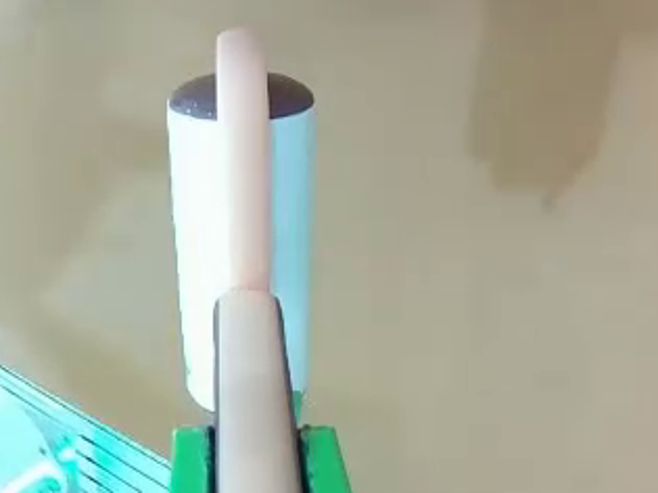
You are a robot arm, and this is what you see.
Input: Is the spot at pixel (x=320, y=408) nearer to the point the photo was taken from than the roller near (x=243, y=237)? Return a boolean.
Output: False
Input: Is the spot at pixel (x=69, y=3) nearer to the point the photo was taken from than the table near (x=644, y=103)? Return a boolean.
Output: False
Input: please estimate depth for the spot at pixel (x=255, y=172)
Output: 19.0 centimeters
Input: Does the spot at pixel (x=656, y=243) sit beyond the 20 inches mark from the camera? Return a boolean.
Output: False
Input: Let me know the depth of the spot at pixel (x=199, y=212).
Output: 20.4 centimeters
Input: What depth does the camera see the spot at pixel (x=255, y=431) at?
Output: 15.6 centimeters
